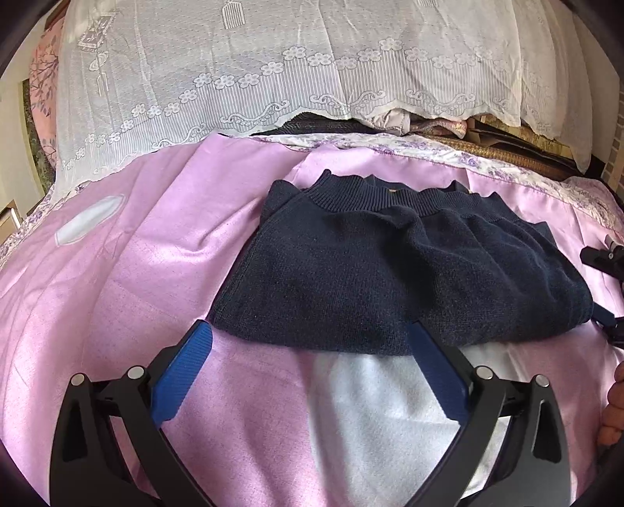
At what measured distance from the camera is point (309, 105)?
0.481 metres

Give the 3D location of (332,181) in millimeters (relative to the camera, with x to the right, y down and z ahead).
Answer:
(26, -84, 264)

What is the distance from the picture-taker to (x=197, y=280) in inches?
6.77

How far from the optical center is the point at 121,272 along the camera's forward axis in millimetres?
140

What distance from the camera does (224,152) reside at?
389 mm

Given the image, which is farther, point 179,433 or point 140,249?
point 140,249

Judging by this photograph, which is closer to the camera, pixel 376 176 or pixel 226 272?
pixel 226 272

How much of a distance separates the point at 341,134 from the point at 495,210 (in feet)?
1.092

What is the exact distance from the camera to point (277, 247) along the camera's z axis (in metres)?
0.192

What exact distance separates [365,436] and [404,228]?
15.5cm

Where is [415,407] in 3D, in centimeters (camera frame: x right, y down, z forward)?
(5.5, 8.0, 9.9)

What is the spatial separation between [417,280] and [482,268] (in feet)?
0.171

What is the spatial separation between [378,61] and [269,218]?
0.465 meters

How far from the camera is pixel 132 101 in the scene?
42.2cm

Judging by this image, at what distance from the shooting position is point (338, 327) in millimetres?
136

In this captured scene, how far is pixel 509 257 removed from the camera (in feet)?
0.536

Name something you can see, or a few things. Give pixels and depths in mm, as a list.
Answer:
- pink bedsheet [129,281]: 139 mm
- folded navy sweater [394,273]: 159 mm

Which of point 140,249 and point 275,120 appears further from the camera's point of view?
point 275,120
